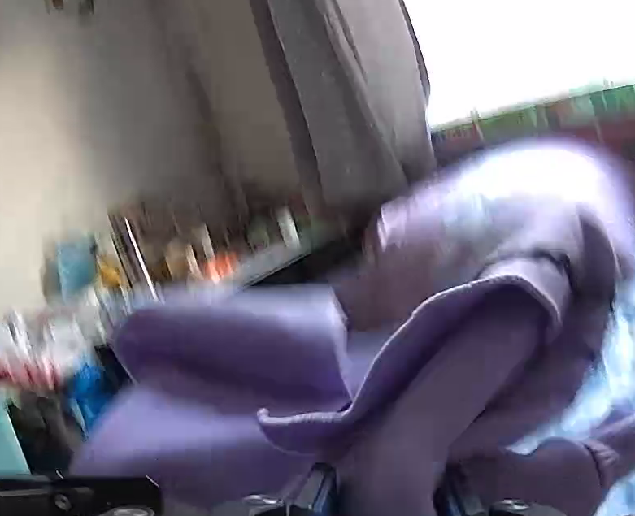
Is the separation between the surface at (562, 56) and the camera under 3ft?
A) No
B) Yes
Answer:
A)
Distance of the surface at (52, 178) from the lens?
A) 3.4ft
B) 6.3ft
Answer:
B)
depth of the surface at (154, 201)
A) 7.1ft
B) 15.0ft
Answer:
A)
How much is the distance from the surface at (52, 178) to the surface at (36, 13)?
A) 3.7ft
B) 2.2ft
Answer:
B)
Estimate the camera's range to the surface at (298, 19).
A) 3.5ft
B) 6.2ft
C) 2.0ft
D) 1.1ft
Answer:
B)
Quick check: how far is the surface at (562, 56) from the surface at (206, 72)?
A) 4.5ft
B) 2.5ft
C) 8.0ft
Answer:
A)
